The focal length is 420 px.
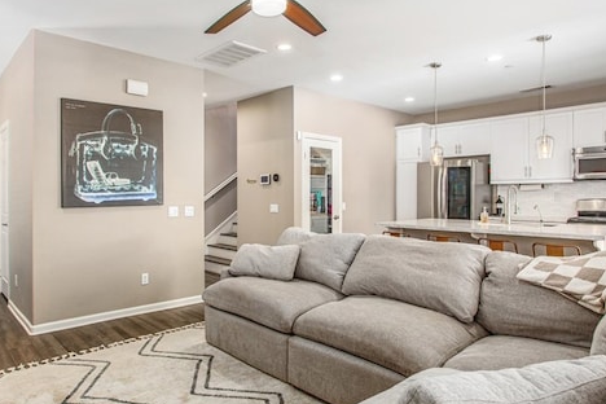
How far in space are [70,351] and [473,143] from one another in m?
6.03

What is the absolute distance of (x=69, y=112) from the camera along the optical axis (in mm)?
3698

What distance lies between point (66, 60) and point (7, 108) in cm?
142

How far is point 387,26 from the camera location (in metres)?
3.75

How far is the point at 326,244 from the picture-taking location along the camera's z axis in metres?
3.28

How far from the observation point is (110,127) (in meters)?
3.97

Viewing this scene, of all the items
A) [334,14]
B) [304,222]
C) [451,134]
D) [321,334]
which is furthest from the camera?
[451,134]

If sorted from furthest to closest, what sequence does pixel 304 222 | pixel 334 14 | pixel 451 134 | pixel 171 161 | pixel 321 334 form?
pixel 451 134 → pixel 304 222 → pixel 171 161 → pixel 334 14 → pixel 321 334

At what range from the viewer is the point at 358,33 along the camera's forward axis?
3.88m

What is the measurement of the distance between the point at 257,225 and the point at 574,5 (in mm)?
4282

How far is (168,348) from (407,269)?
6.31ft

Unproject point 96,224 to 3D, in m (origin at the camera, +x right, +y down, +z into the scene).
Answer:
(-1.99, 0.22, 3.89)

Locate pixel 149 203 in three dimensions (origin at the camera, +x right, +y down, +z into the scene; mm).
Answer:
(-1600, 21, 4244)

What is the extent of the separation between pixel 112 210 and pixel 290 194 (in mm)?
2341

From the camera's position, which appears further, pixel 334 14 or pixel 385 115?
pixel 385 115

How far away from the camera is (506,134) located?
629 cm

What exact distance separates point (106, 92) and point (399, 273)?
127 inches

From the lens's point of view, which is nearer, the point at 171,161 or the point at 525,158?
the point at 171,161

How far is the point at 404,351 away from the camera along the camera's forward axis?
2.03 meters

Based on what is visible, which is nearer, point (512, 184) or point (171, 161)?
point (171, 161)

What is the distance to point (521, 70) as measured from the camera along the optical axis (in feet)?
16.7

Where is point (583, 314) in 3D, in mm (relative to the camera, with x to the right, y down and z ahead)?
(1338, 537, 2056)

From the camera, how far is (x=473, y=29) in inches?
151
